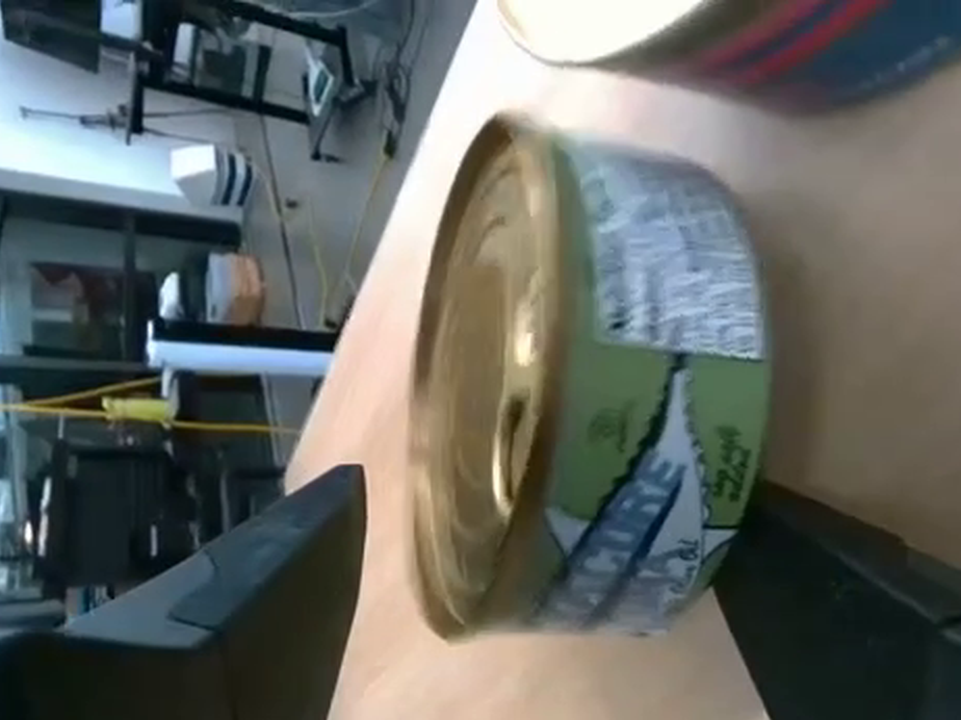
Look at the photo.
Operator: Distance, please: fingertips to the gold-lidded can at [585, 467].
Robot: approximately 27 mm
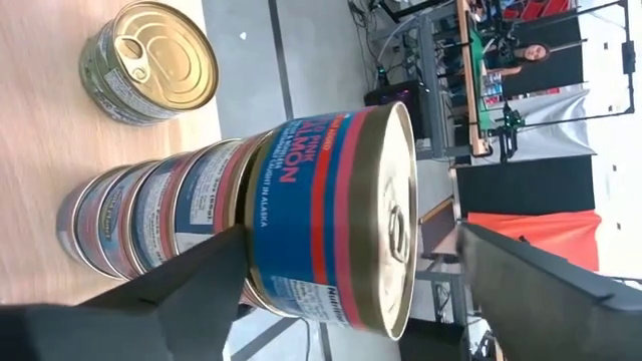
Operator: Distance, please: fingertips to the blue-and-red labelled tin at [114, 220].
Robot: approximately 143 mm
